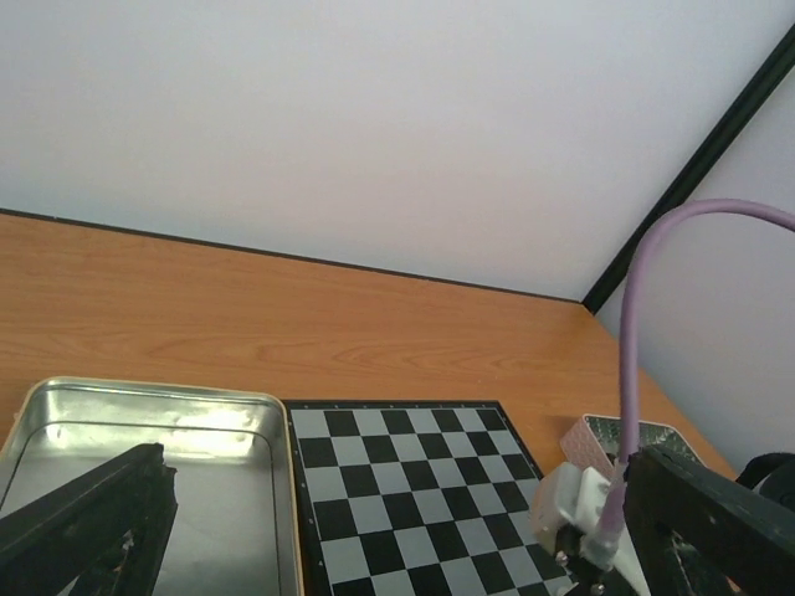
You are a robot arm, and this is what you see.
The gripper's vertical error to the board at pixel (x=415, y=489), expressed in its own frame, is 27.3 cm down.
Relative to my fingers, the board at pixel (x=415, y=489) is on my right.
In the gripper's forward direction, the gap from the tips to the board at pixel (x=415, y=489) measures 25.9 cm.
